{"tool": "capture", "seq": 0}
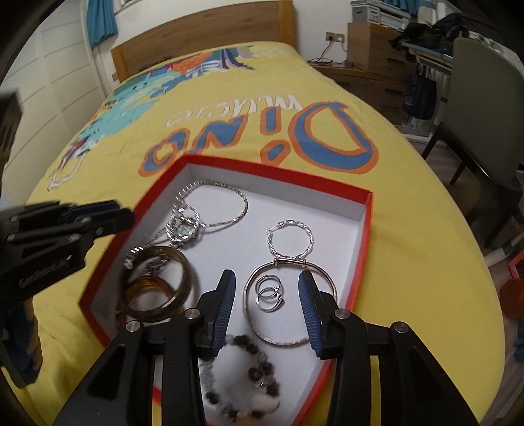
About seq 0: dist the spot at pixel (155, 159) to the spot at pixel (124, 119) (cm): 44
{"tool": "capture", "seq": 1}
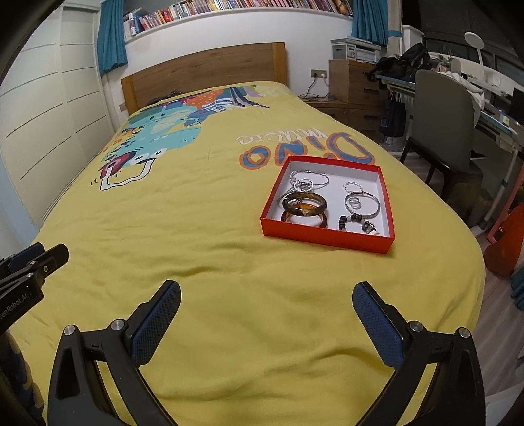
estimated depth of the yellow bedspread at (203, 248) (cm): 30
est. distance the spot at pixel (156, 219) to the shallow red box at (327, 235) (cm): 32
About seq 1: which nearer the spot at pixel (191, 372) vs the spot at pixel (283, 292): spot at pixel (191, 372)
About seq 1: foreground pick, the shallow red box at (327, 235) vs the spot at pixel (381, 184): shallow red box at (327, 235)
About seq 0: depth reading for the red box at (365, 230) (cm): 13
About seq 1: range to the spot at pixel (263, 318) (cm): 21
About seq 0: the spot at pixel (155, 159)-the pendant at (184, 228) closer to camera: pendant at (184, 228)
